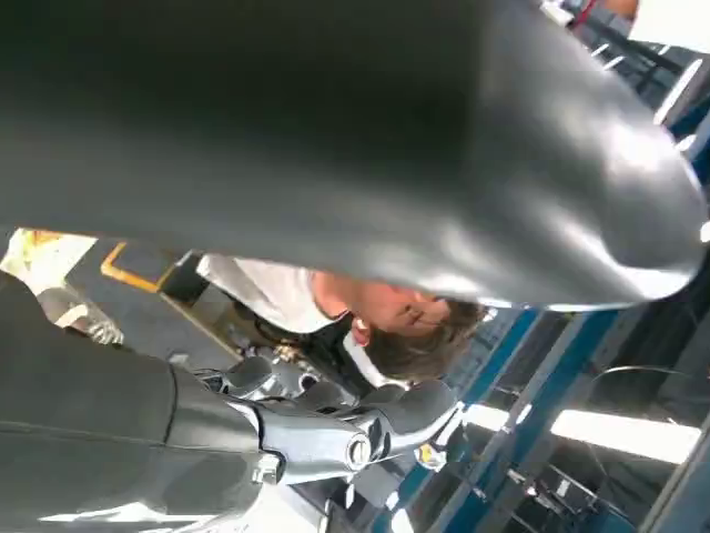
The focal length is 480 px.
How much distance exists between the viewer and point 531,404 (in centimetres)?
401.2

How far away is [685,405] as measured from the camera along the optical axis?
117.98 inches

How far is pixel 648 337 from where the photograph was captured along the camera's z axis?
12.177 feet

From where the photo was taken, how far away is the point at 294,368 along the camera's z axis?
2.157m

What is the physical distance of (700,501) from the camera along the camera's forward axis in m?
1.983

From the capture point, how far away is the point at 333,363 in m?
2.135

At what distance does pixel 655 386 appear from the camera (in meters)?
3.288
